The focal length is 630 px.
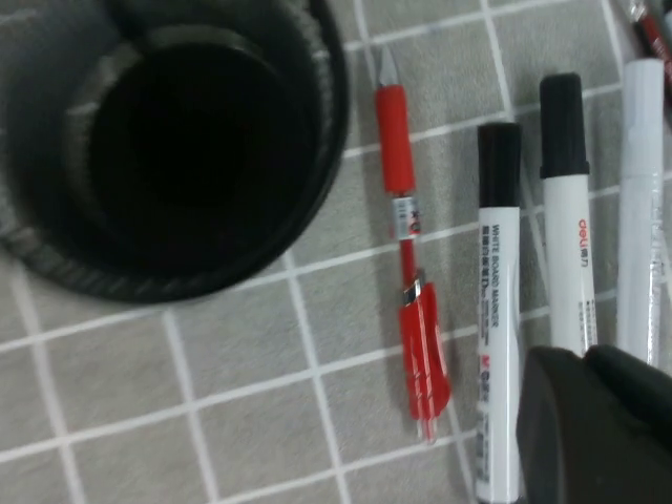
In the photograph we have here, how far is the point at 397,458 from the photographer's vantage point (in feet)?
0.805

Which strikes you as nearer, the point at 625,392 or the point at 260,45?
the point at 625,392

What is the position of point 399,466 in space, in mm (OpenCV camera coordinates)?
(27, 79, 246)

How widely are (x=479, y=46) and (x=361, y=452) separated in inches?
6.41

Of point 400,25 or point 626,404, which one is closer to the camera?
point 626,404

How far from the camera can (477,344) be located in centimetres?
24.8

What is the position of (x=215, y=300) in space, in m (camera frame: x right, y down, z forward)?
(-0.043, 0.015, 0.240)

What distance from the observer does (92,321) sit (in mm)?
237

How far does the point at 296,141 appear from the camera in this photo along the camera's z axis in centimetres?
24.1

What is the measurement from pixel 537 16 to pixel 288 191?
0.119 meters

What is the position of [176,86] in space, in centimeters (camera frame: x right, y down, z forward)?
(-5.7, -6.5, 23.8)

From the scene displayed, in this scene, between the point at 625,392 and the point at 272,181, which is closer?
the point at 625,392

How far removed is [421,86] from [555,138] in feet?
0.176

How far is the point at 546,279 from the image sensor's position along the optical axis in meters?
0.249

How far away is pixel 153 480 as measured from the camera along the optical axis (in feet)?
0.785

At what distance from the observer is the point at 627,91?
0.798 feet

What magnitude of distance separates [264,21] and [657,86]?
148mm

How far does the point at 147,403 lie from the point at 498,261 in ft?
0.460

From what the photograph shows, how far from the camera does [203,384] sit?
0.787ft

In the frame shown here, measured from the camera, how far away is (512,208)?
23.3 cm

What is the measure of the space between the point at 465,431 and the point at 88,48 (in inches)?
7.95
